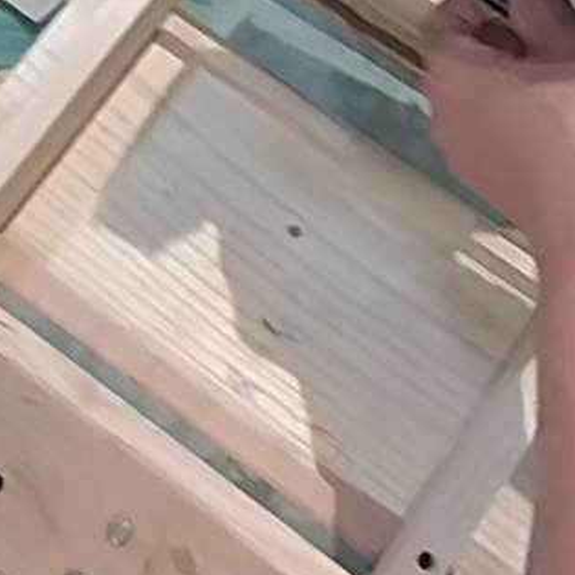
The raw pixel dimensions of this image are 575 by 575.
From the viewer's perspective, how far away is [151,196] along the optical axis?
21.88 inches

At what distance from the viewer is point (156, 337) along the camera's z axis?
540 millimetres

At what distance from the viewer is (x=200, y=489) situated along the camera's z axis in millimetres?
483

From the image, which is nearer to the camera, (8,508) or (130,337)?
(8,508)

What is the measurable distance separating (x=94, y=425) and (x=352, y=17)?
10.98 inches

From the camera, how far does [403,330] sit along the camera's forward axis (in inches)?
21.86

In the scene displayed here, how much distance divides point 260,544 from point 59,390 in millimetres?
114

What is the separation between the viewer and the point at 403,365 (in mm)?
553

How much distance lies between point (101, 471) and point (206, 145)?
0.610 feet

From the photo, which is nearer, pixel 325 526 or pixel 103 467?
pixel 103 467

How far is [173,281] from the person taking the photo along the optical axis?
0.549 metres

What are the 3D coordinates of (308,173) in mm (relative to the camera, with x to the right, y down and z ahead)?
(11, -62, 563)

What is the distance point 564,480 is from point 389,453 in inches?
6.48

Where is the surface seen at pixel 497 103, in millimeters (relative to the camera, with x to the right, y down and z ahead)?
(84, -74, 425)

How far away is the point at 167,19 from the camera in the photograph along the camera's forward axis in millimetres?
567

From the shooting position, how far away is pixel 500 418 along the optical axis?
53.8cm

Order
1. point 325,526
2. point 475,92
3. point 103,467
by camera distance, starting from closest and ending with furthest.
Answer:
point 475,92 < point 103,467 < point 325,526

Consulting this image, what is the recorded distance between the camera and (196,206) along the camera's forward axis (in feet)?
1.829

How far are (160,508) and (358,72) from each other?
251 millimetres

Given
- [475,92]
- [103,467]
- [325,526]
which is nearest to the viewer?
[475,92]

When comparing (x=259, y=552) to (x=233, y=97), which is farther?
(x=233, y=97)

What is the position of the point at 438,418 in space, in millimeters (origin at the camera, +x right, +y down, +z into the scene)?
(76, 65, 550)

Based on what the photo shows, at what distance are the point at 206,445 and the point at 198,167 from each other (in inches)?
5.77
